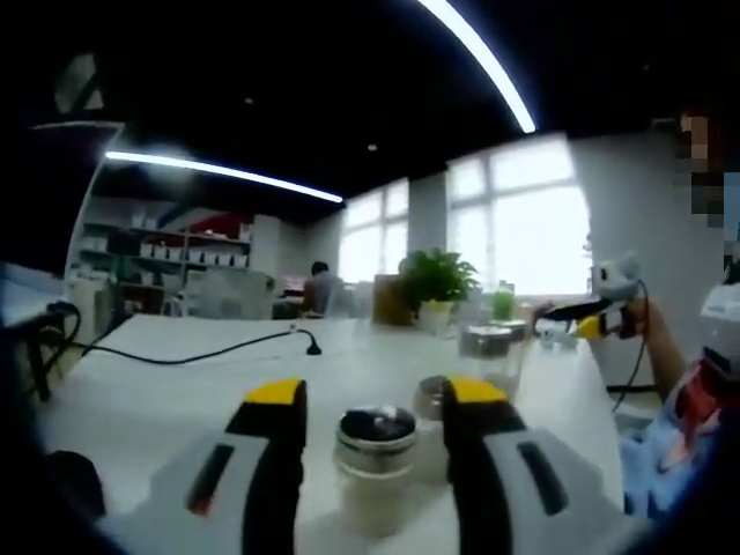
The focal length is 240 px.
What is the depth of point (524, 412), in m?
0.24
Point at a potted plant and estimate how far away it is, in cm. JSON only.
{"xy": [437, 280], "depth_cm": 104.1}
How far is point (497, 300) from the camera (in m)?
0.76
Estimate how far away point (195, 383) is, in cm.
25.9
